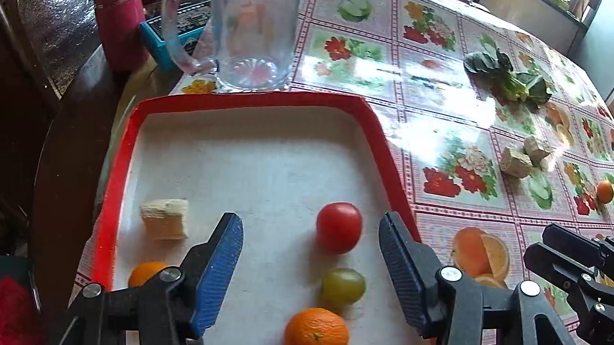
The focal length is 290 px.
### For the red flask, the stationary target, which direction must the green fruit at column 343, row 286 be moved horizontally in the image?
left

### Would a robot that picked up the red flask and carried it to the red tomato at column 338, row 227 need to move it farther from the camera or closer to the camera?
closer

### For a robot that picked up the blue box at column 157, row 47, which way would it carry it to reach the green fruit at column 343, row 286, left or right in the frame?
right

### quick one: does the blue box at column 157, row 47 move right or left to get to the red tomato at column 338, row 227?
right

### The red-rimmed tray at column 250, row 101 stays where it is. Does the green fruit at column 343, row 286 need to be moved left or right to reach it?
left

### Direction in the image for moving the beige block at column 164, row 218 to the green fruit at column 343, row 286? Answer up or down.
down

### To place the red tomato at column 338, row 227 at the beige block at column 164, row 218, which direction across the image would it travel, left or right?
left

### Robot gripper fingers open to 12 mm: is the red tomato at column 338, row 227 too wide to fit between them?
Yes

